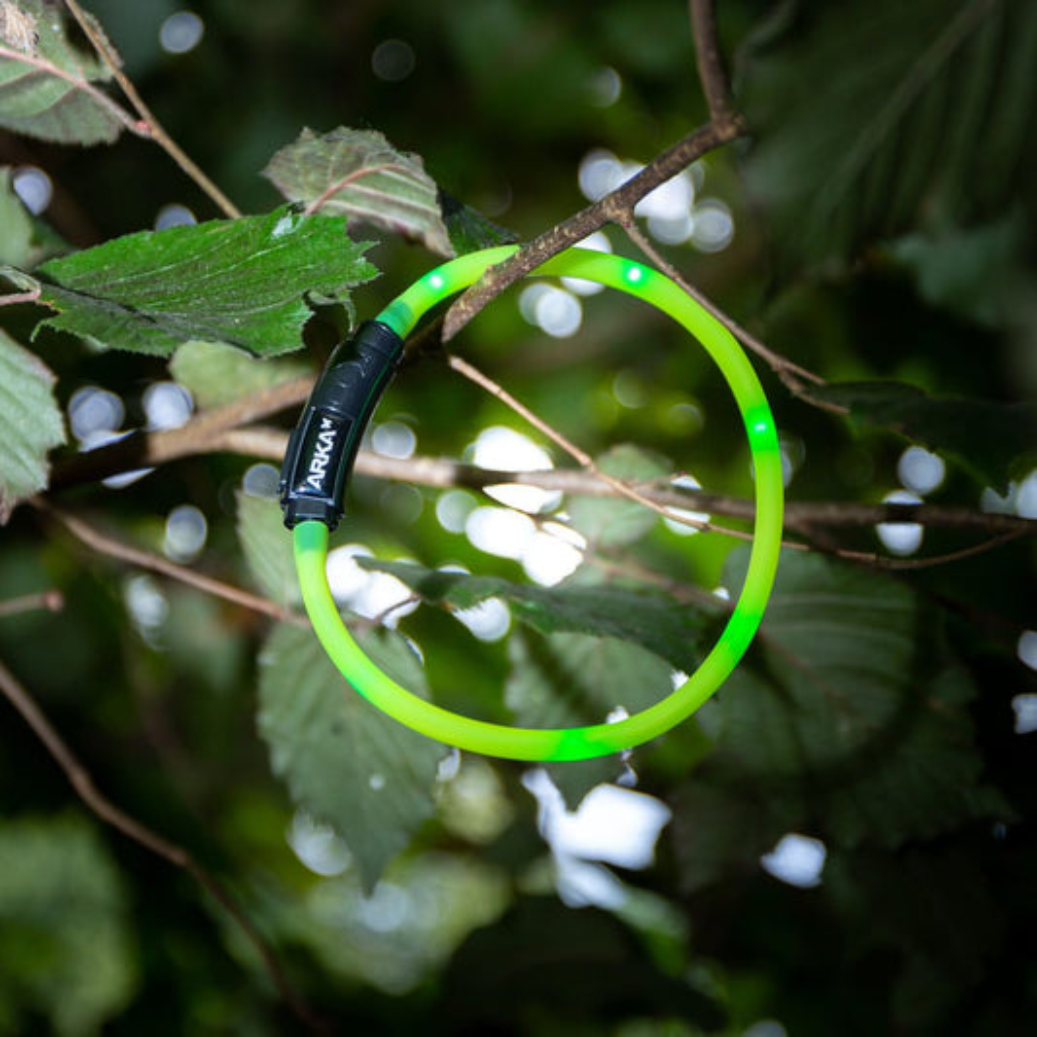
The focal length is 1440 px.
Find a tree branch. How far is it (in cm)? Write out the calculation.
Position in the image: (588, 222)
Edge pixels: (444, 320), (736, 121)
Apparent size = √((736 − 444)² + (320 − 121)²) = 353 px
Real size ≈ 11.5 cm
Depth = focal length × real size / apparent size = 1440 × 11.5 / 353 = 46.9 cm
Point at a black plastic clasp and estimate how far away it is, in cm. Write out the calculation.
Position in the image: (335, 425)
Edge pixels: (290, 528), (378, 321)
Apparent size = √((378 − 290)² + (528 − 321)²) = 225 px
Real size ≈ 7.1 cm
Depth = focal length × real size / apparent size = 1440 × 7.1 / 225 = 45.4 cm
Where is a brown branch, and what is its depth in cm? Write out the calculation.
Position in the image: (481, 481)
Edge pixels: (61, 465), (1034, 528)
Apparent size = √((1034 − 61)² + (528 − 465)²) = 975 px
Real size ≈ 41.2 cm
Depth = focal length × real size / apparent size = 1440 × 41.2 / 975 = 60.8 cm
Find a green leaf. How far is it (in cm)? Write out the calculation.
Position in the image: (203, 283)
Edge pixels: (0, 271), (366, 263)
Apparent size = √((366 − 0)² + (271 − 263)²) = 366 px
Real size ≈ 12.1 cm
Depth = focal length × real size / apparent size = 1440 × 12.1 / 366 = 47.6 cm
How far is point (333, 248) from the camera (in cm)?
47.5
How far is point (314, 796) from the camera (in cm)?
64.9
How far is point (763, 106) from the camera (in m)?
0.548
